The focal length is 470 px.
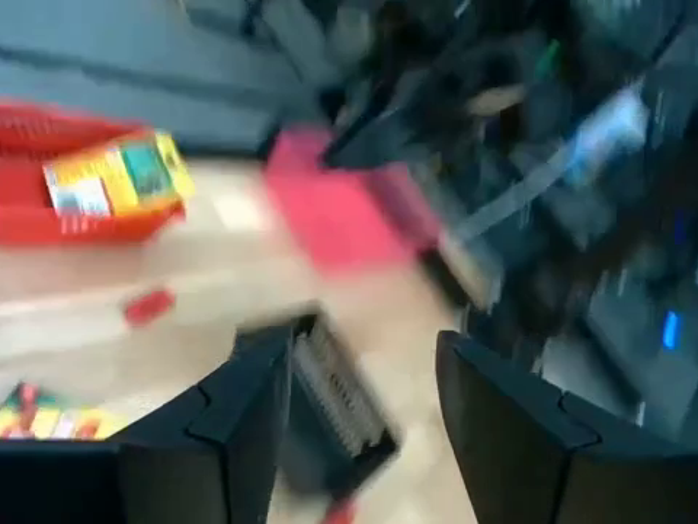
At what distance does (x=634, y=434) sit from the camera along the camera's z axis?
2.48 inches

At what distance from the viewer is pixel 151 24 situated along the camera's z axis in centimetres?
243.0

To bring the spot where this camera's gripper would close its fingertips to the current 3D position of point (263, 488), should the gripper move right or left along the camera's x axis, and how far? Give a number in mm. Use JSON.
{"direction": "left", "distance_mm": 17}

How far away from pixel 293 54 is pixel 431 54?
3315mm

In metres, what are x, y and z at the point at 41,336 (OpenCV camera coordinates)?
(-0.224, 0.054, 0.325)

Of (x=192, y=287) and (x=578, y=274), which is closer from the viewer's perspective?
(x=192, y=287)

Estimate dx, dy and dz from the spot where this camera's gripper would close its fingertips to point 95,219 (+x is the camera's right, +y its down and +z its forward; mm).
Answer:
(-210, -55, 260)

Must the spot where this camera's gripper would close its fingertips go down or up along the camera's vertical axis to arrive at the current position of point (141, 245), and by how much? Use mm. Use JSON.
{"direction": "up", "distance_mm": 36}

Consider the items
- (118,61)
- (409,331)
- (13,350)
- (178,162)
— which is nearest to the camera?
(13,350)

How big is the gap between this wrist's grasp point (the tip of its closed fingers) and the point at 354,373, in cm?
34.8

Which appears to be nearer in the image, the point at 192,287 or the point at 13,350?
the point at 13,350

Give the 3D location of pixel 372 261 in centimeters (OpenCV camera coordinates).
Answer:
(3.2, -0.1, 66.4)

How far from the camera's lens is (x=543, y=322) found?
2.182 feet

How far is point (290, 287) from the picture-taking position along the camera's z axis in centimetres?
54.3

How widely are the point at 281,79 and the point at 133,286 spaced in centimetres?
297.0

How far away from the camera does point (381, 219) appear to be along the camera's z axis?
79.3cm

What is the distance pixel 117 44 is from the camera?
2.132m

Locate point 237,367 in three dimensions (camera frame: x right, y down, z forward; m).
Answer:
(-0.019, 0.018, 0.080)

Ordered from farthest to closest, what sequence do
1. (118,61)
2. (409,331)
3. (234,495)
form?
1. (118,61)
2. (409,331)
3. (234,495)

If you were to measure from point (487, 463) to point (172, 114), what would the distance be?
232.8cm

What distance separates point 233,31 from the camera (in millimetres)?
3041

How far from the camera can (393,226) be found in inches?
31.35

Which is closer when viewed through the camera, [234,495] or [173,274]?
[234,495]

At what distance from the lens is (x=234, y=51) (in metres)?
2.886

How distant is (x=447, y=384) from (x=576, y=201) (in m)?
1.131

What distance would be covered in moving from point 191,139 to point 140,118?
64.75 inches

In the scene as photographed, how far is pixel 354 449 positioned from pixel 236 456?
414 mm
